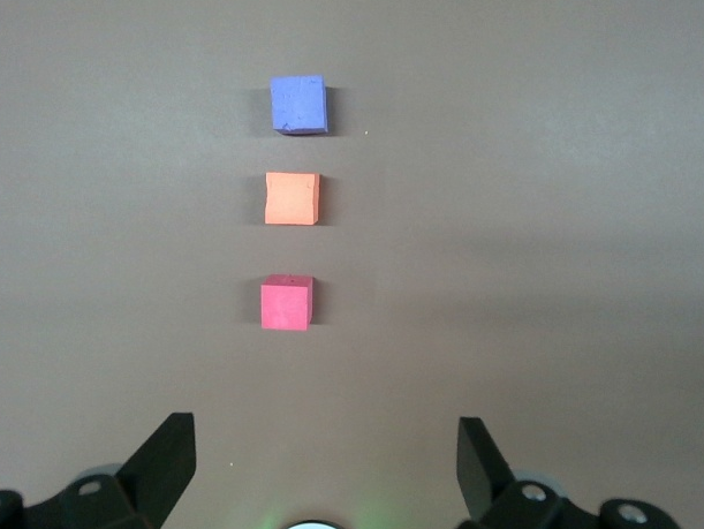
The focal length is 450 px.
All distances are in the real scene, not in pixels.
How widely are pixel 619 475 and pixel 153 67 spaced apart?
2.916 feet

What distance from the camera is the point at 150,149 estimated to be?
595mm

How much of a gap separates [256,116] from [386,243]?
0.785 ft

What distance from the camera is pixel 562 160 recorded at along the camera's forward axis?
0.588 m

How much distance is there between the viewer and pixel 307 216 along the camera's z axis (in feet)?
1.800

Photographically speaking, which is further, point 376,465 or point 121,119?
point 376,465

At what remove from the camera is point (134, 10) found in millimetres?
563

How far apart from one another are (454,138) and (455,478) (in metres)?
0.506

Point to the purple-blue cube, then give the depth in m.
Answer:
(298, 104), 0.526 m

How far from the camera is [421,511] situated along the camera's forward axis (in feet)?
2.273

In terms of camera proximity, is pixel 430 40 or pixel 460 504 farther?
pixel 460 504

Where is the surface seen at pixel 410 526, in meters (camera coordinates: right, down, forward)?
(0.094, 0.417, 0.698)

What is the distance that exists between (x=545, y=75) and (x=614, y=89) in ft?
0.301

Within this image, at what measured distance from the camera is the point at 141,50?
0.571 m

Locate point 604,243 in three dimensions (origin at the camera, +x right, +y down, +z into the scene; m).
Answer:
(0.346, -0.028, 0.607)

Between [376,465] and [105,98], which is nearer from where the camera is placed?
[105,98]

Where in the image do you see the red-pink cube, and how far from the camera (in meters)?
(287,303), 0.572 meters

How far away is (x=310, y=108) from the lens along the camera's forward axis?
20.73 inches

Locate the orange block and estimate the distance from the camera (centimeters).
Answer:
(292,198), 54.6 centimeters

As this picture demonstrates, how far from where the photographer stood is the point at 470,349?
0.640 m
